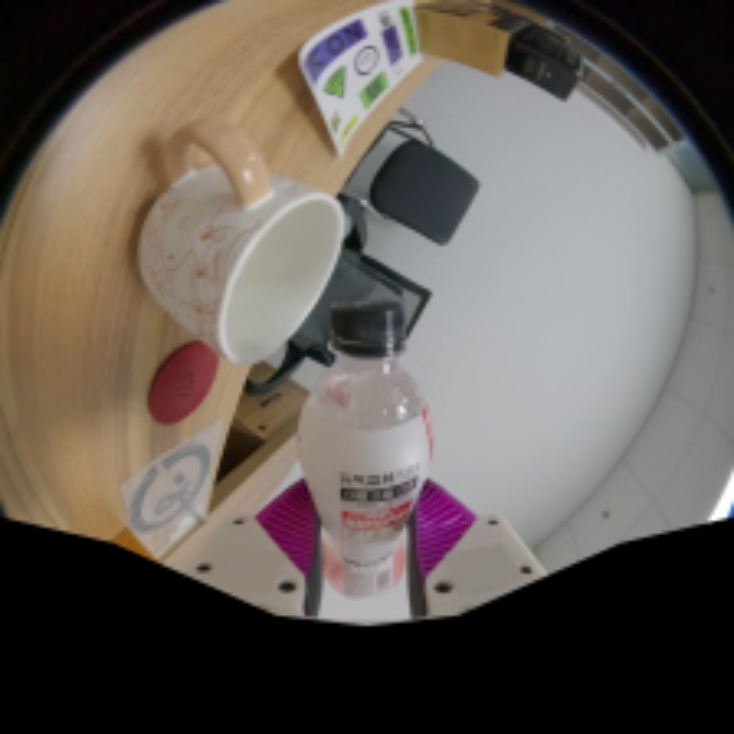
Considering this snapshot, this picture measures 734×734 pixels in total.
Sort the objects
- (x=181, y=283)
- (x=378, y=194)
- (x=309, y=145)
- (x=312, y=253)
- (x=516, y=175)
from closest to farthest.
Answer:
1. (x=181, y=283)
2. (x=312, y=253)
3. (x=309, y=145)
4. (x=378, y=194)
5. (x=516, y=175)

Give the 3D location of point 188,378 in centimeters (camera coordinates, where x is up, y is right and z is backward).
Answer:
(-1.1, -16.1, -22.2)

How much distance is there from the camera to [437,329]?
1356 mm

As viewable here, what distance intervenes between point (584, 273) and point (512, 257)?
1.456 feet

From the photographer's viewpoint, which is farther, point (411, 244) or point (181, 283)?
point (411, 244)

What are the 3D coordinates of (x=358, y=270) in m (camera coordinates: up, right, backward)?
(0.290, -0.026, -0.837)

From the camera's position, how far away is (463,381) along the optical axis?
1389 mm

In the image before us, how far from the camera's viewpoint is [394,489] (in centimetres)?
9.8

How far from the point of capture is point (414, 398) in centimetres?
10.1

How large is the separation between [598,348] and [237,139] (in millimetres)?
1726

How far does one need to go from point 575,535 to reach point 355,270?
2.099 m

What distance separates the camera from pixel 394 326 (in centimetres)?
9.4

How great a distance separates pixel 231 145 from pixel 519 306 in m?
1.436

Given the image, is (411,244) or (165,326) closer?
(165,326)

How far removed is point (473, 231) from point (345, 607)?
5.666ft

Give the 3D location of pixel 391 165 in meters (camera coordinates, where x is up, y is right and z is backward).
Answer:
(0.786, 0.094, -0.918)

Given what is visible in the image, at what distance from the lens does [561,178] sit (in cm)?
99.4

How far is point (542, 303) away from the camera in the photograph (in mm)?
1212

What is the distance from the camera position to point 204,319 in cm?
9.4

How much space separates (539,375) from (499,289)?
0.488m

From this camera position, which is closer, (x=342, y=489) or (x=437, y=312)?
(x=342, y=489)

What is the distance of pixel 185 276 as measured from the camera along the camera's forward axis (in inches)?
3.47

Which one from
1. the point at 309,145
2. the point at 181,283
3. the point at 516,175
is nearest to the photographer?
the point at 181,283
